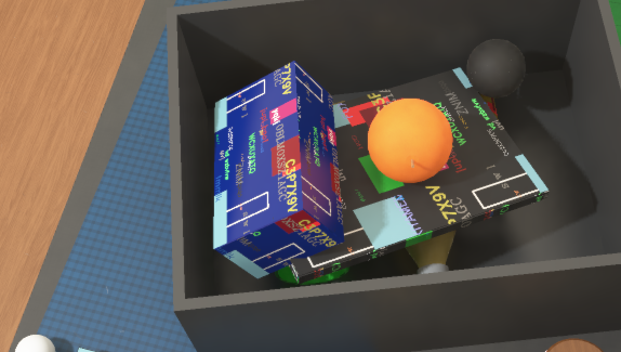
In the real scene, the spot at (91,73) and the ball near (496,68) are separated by one hundred thirty centimetres, point to point.
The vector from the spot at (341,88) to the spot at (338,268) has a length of twenty-seven centimetres.
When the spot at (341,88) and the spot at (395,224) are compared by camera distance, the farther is the spot at (341,88).
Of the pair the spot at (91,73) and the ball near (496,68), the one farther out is the spot at (91,73).
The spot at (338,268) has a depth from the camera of eighty-six centimetres.
